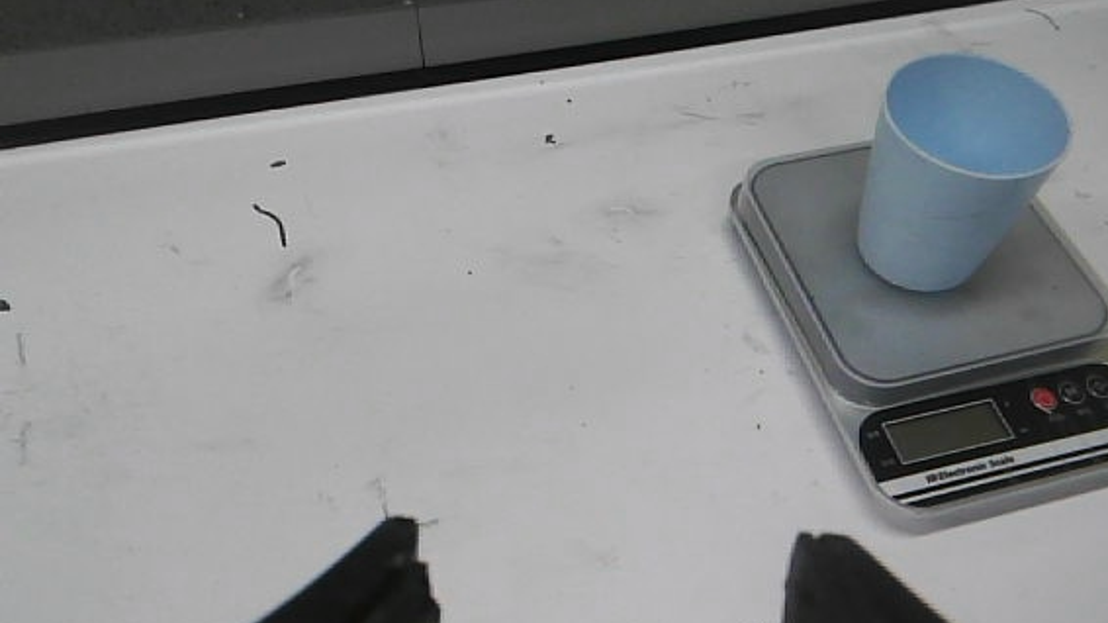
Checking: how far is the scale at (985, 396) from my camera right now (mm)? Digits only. 427
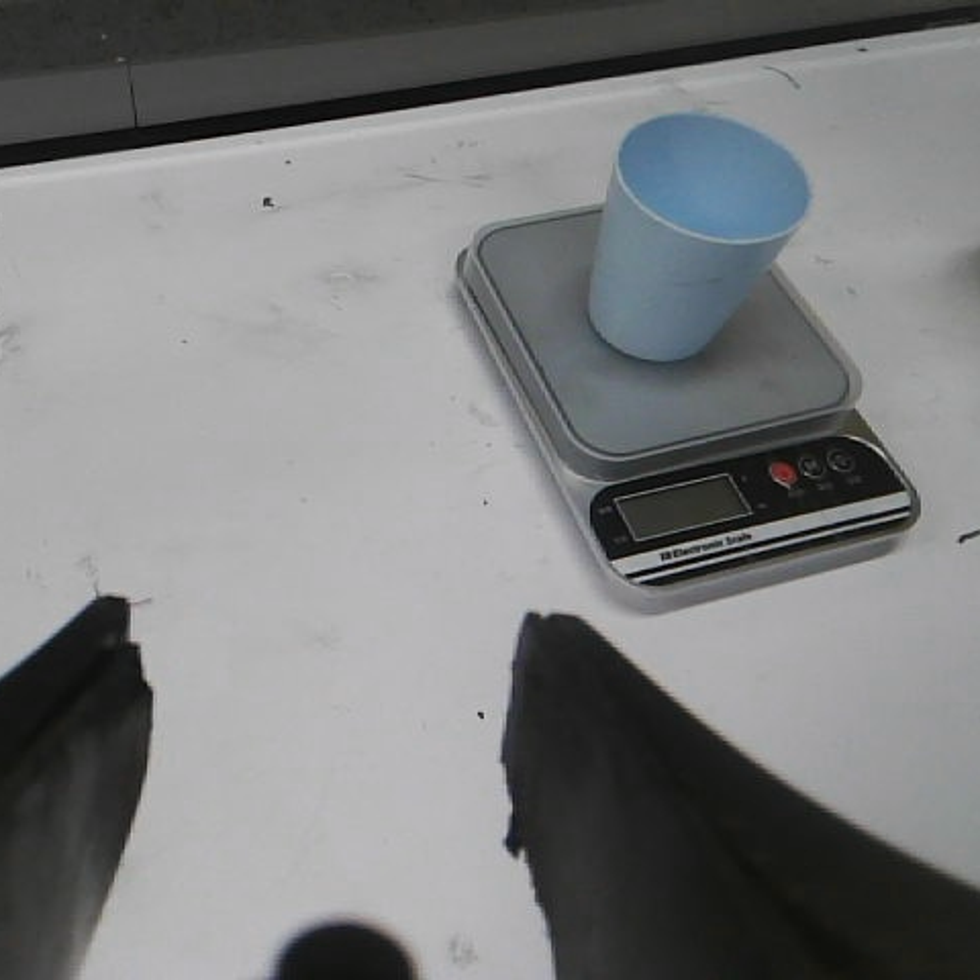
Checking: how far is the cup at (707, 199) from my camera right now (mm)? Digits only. 427
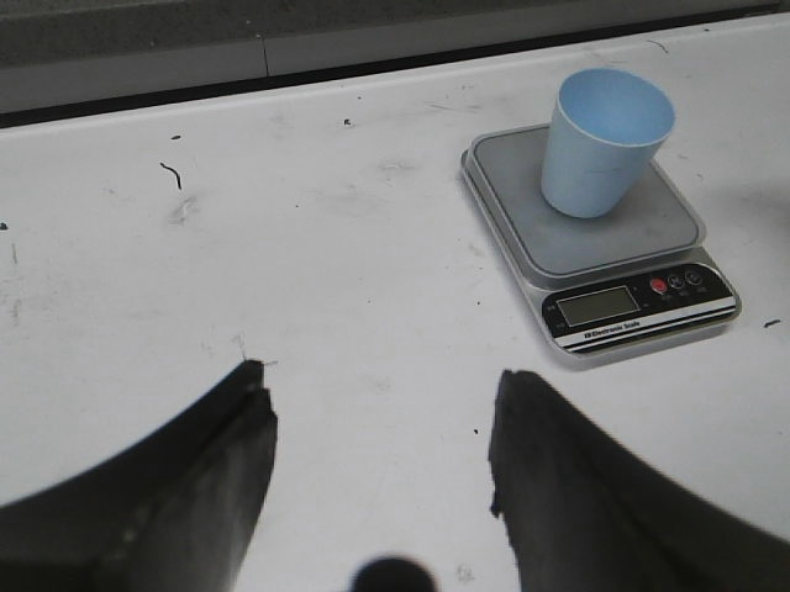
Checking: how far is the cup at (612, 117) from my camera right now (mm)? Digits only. 427
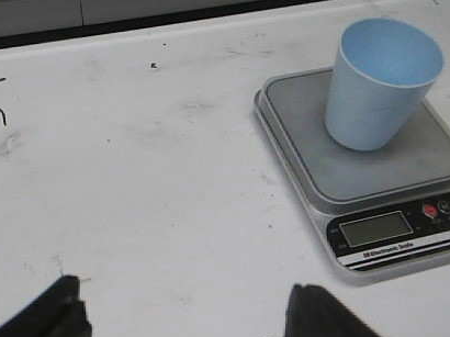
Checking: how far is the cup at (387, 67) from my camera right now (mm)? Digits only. 431
